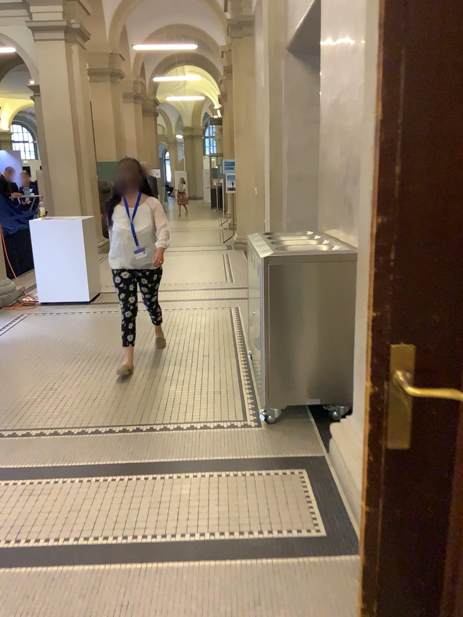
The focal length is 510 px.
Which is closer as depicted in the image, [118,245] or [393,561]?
[393,561]

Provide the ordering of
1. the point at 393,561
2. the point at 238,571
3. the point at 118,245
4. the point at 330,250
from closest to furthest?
1. the point at 393,561
2. the point at 238,571
3. the point at 330,250
4. the point at 118,245

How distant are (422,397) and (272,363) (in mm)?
1791

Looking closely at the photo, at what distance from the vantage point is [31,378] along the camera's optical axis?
3840mm

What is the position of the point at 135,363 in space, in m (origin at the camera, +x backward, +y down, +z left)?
(-4.06, 0.49, 0.76)

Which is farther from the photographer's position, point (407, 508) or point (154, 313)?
point (154, 313)

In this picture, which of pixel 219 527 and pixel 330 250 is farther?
pixel 330 250

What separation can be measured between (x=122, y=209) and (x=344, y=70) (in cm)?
185

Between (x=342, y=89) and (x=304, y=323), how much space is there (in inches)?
58.0

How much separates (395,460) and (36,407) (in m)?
2.81

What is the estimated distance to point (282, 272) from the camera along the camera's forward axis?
9.18ft

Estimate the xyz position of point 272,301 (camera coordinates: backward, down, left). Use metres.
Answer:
(-2.79, 0.00, -0.23)

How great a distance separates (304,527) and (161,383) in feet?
5.91

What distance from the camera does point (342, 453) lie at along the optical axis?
8.09 ft

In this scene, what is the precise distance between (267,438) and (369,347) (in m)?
1.87

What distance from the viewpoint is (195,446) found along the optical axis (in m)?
2.82

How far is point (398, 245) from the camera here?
1.02m

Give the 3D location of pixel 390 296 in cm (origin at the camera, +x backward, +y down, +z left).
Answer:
(-103, -1, -32)

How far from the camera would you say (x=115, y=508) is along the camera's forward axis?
2.29 metres

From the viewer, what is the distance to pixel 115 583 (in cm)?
187

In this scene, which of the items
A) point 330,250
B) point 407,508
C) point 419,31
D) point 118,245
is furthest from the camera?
point 118,245

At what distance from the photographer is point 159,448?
2809 millimetres

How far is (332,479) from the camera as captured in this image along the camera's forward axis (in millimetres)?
2449
